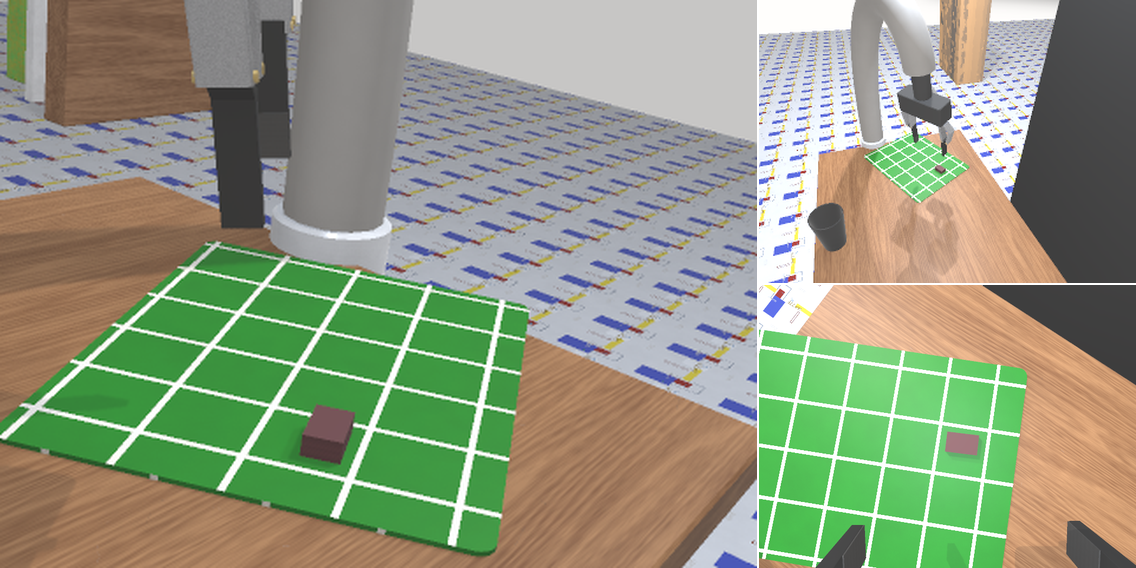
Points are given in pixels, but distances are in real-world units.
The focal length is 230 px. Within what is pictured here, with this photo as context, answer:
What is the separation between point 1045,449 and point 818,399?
0.796 ft

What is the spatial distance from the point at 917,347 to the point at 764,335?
6.48 inches

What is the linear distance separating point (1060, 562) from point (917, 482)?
16.4 centimetres

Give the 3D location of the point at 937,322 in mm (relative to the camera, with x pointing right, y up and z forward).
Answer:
(-11, 113, 246)

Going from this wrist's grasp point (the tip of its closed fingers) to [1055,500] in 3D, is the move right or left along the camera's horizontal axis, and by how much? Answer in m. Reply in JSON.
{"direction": "right", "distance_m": 0.102}

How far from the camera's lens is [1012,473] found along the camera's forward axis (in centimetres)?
23.1

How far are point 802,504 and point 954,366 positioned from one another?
0.21 m

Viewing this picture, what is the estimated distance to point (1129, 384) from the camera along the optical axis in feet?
0.79

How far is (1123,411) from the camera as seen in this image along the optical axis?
23.8 centimetres

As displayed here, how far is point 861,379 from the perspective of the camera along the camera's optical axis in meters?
0.24

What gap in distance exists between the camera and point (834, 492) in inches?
9.09

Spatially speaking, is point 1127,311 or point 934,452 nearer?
point 934,452

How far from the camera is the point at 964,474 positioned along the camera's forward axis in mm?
231

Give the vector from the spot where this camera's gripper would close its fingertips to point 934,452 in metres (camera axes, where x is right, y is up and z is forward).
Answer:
(-0.022, 0.027, 0.124)

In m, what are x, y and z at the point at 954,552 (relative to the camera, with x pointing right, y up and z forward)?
(0.007, -0.126, 0.226)

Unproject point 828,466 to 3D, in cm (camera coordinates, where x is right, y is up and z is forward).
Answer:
(-12.2, -4.1, 23.3)

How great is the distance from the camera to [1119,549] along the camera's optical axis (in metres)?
0.23

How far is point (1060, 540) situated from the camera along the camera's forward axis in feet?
0.75

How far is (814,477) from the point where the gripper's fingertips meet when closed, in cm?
19.1

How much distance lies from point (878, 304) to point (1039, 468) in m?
0.25

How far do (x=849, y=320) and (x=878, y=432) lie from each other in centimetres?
12.8

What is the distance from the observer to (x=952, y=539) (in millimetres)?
227

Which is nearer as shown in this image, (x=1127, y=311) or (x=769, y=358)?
(x=769, y=358)
